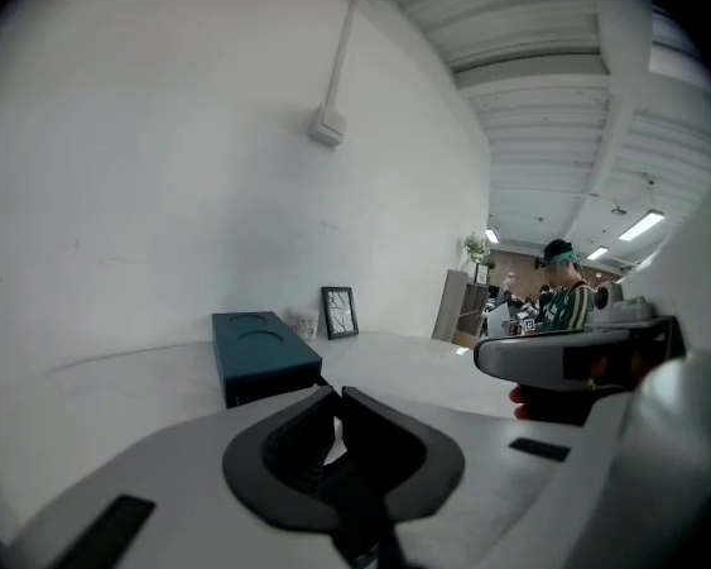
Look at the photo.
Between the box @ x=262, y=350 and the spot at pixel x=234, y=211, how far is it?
0.290m
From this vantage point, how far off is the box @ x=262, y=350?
0.266m
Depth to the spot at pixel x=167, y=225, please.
0.257m
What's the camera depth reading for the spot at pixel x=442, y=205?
0.938m
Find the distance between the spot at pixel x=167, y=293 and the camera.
0.276m
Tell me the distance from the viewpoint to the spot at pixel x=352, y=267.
0.599m
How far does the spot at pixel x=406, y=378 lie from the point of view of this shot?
0.398m
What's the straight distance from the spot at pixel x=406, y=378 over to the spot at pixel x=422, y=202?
0.721m
